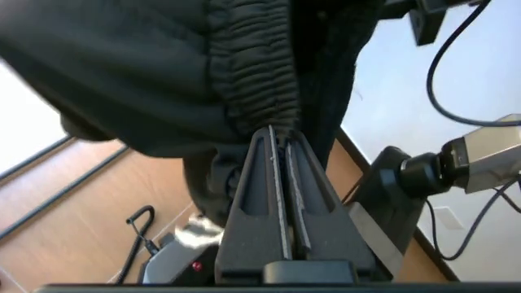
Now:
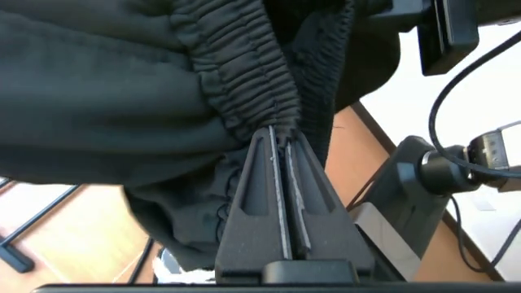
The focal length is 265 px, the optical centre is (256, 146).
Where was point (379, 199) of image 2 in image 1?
[365, 201]
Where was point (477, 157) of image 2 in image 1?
[446, 160]
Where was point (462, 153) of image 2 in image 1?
[434, 159]
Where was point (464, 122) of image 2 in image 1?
[430, 144]
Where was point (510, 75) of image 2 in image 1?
[465, 102]
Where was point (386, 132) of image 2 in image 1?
[361, 151]
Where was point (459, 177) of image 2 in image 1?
[433, 180]
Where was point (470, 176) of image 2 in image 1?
[441, 176]
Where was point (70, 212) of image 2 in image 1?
[45, 227]
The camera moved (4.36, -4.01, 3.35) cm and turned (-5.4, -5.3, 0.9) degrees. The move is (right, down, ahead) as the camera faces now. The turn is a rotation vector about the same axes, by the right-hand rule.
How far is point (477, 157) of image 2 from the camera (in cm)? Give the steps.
Same point in image 1: (446, 160)
Lens distortion: small
With the camera's turn undone = (446, 160) rotated by (5.4, 5.3, -0.9) degrees = (486, 132)
Disparity in y = 132 - 157 = -25 px
Pixels from centre = 132 - 146 = -14 px
Depth = (focal length · move down - pixels from centre · move ahead) / disparity = (265 · (-4.01) - (-14) · 3.35) / (-25) = (-1062.65 - (-46.9)) / (-25) = -1015.75 / (-25) = 40.6 cm
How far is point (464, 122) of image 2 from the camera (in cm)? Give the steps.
Same point in image 1: (430, 144)
Lens distortion: small
With the camera's turn undone = (430, 144) rotated by (5.4, 5.3, -0.9) degrees = (468, 115)
Disparity in y = 115 - 122 = -7 px, too small to triangulate
Depth ≈ 126.9 cm
